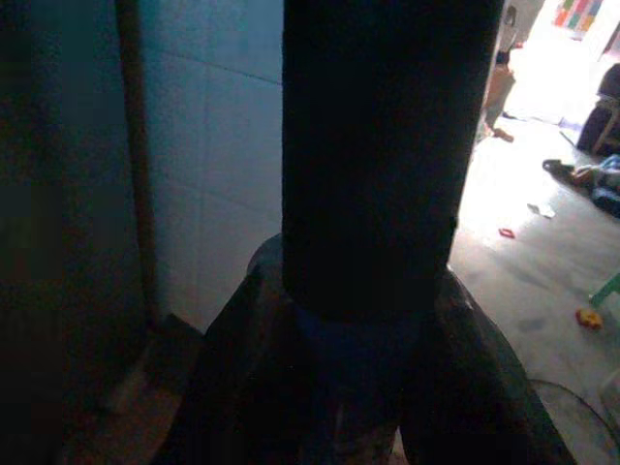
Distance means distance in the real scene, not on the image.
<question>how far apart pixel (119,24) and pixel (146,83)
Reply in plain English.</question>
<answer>Looks like 9.5 cm.</answer>
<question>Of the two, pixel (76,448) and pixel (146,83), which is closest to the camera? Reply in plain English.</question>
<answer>Pixel (146,83).</answer>
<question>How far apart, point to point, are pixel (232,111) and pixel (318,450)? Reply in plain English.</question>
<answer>roughly 62.3 cm</answer>
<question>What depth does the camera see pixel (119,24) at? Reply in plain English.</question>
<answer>About 64.1 cm.</answer>
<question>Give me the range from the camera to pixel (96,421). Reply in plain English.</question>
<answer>That's 82.6 cm.</answer>
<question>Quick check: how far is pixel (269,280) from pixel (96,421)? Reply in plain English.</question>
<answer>I get 95.6 cm.</answer>
